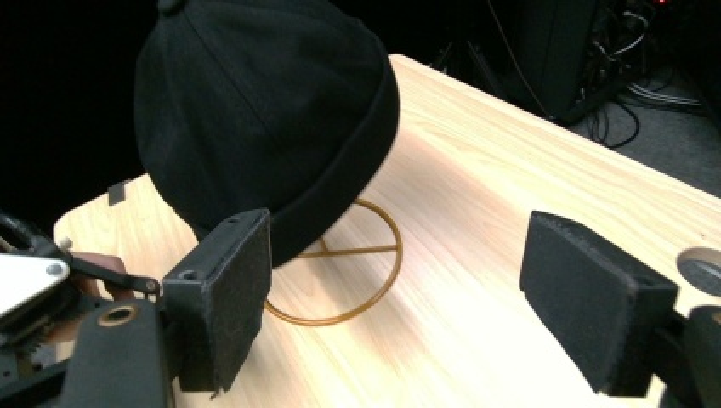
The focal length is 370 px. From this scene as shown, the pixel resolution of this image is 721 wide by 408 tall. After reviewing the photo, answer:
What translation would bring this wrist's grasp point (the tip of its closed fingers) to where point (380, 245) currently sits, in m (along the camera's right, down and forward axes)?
(0.012, 0.037, 0.273)

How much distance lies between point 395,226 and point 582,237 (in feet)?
1.038

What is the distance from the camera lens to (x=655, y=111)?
146.8 centimetres

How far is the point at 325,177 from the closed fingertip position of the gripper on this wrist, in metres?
0.094

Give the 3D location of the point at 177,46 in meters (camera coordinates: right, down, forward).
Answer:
(-0.091, -0.078, 0.183)

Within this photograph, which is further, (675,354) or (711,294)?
(711,294)

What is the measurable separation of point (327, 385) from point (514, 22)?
1450 millimetres

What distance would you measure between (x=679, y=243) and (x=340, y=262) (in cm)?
31.1

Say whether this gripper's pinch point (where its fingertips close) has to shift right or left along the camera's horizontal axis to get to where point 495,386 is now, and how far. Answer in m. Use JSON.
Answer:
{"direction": "right", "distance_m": 0.093}

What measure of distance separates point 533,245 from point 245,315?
71mm

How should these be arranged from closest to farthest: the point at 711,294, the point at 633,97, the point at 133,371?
the point at 133,371 → the point at 711,294 → the point at 633,97

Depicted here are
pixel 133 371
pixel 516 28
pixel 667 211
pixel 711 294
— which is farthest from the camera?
pixel 516 28

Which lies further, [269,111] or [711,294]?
[711,294]

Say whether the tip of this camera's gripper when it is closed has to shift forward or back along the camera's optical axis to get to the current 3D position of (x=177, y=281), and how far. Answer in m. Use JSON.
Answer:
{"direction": "back", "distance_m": 0.049}

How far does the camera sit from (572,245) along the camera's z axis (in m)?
0.079

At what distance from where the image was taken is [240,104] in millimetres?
179

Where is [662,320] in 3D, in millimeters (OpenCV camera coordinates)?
(53, 21, 65)

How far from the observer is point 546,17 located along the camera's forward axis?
1245 millimetres

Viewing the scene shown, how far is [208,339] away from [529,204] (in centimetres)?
38.1

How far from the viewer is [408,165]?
1.514 feet

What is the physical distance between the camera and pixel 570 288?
0.080 meters

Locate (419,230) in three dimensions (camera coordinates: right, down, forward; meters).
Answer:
(0.062, 0.028, 0.390)

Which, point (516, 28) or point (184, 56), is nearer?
point (184, 56)

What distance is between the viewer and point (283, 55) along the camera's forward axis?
0.600ft

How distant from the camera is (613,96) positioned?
156.0 centimetres

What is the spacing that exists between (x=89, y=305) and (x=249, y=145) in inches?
6.59

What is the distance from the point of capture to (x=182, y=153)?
19.7cm
